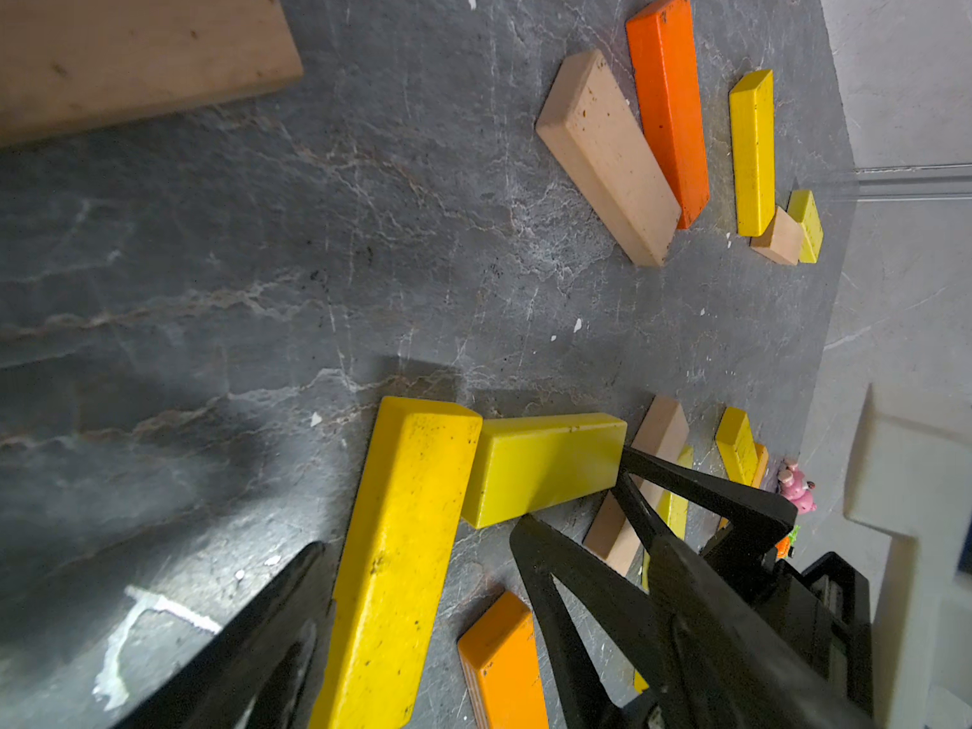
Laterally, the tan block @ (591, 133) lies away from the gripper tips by 33 millimeters to the right.
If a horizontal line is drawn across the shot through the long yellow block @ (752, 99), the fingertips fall below it.
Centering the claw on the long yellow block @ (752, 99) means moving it 147 millimeters to the right and 89 millimeters up.
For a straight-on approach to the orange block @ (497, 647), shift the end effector 2 millimeters to the right and 79 millimeters down.
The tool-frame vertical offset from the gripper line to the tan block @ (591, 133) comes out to 79 millimeters up.
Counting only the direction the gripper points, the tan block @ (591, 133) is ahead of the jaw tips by 93 millimeters.
